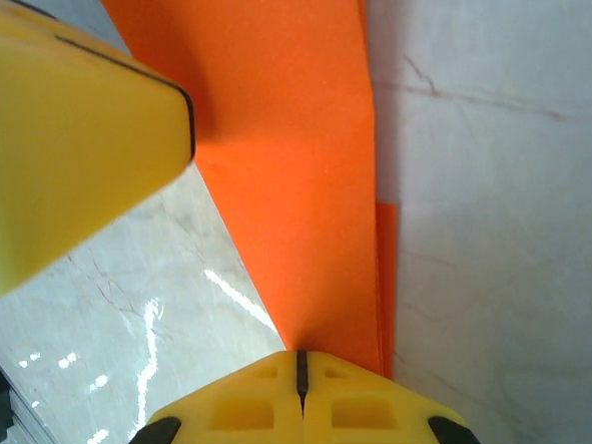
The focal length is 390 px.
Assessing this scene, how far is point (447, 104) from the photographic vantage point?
0.200ft

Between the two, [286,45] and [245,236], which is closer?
[286,45]

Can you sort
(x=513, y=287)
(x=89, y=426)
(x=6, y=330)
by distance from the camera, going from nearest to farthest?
(x=513, y=287), (x=89, y=426), (x=6, y=330)

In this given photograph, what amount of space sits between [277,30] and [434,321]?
2.31 inches

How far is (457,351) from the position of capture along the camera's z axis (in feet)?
0.23

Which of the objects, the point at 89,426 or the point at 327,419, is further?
the point at 89,426

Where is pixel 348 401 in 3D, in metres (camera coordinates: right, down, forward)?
(0.009, 0.032, 0.070)

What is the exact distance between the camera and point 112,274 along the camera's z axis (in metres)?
0.14

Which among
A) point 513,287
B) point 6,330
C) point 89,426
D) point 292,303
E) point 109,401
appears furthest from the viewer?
point 6,330

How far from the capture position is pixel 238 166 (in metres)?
0.08

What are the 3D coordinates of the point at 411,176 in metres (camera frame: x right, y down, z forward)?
(0.020, -0.008, 0.068)

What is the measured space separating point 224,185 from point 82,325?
12.2cm

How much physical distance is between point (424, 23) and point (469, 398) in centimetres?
6.6

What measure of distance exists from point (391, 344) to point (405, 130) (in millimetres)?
42

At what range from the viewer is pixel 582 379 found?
0.199ft

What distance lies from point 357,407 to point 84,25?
4.62 inches

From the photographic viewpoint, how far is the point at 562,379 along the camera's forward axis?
0.06m

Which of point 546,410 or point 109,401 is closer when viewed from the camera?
point 546,410

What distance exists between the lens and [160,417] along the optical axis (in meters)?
0.06

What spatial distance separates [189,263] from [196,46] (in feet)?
0.19

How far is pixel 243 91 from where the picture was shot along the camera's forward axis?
74 millimetres

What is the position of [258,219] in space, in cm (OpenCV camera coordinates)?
(-0.8, 0.0, 8.3)

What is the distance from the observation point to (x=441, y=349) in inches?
2.88
